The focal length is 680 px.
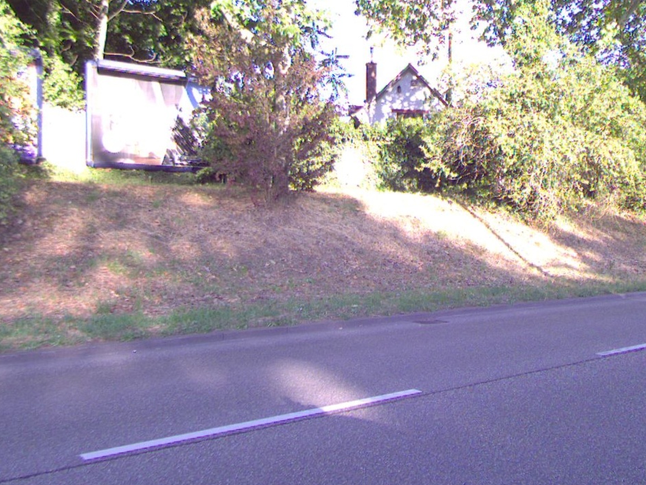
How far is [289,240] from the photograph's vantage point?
49.1ft

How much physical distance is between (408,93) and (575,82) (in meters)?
17.0

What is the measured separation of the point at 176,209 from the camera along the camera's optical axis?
15192mm

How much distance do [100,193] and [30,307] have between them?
5.06 m

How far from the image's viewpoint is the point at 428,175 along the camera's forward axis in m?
26.5

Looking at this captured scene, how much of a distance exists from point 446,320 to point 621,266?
390 inches

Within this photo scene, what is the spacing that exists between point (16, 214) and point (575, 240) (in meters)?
15.1

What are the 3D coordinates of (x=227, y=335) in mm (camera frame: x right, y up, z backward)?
(-1261, -1205, -9372)

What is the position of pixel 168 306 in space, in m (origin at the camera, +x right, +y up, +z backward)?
(-2.36, -0.95, -10.88)

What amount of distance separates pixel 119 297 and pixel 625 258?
49.2ft

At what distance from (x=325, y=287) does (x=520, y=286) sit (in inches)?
181

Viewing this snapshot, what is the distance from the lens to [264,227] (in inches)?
600

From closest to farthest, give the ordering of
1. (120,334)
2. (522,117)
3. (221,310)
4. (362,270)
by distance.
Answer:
(120,334) → (221,310) → (362,270) → (522,117)

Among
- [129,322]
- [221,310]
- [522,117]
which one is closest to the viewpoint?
[129,322]

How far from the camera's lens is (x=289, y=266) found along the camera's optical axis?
543 inches

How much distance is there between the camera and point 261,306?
11.0 m

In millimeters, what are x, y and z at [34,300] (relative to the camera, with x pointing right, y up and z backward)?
(-4239, -827, -10613)

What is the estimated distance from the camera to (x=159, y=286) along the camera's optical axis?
1194cm

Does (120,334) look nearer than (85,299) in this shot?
Yes

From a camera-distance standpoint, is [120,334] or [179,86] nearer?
[120,334]

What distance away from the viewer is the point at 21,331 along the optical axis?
867cm

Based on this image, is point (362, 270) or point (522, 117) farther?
point (522, 117)

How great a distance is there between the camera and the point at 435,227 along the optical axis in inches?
721
